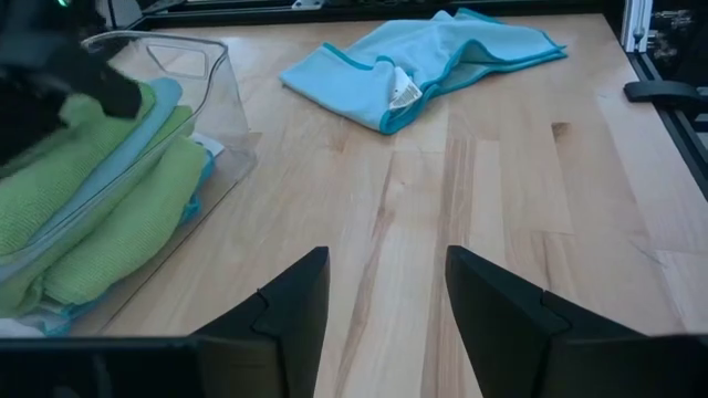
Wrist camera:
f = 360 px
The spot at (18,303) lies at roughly 8.5 inches from the camera.
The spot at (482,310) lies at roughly 3.2 inches from the camera.
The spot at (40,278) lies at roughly 8.7 inches from the camera.
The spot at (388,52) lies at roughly 17.3 inches from the camera.
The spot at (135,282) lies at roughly 10.5 inches from the camera.
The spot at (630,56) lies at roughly 15.5 inches from the camera.
